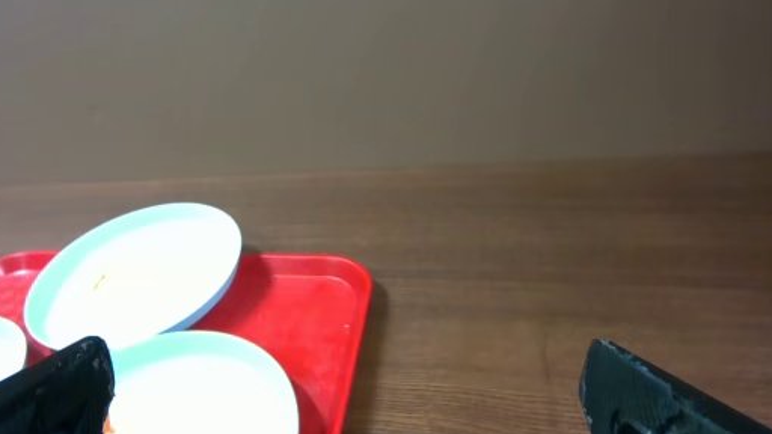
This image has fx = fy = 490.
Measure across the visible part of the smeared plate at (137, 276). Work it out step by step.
True size ≈ 18.1 cm
Edge pixels: (24, 311), (241, 245)
Size in the image = √((241 − 24)² + (311 − 245)²) = 227 px
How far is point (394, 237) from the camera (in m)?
0.482
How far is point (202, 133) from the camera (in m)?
0.646
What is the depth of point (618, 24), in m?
0.520
